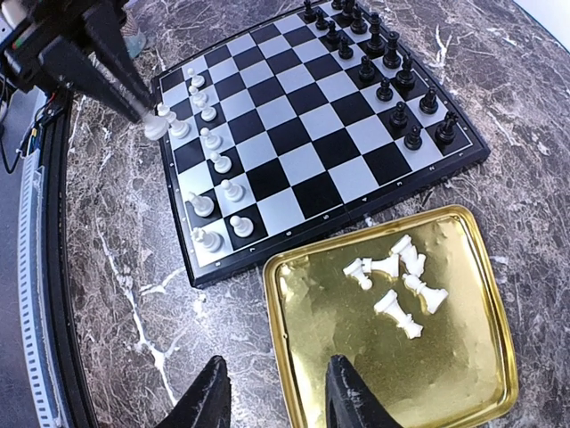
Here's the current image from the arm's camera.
find the forward offset of the board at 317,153 from the fingertips along the gripper's axis
Tell me briefly.
Around 0.189 meters forward.
to reach the gold tray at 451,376 the gripper should move how much each direction in its frame
Use a full sentence.
The move is 0.132 meters right, 0.102 meters down and 0.051 meters forward.
How far must the end effector travel sideways and vertically to aim directly at the board? Tell me briefly.
Approximately 0.033 meters right and 0.024 meters up.
How far must the end effector move forward until its tips are level with the white chessman at 388,305? Tell me briefly.
Estimated 0.100 meters.
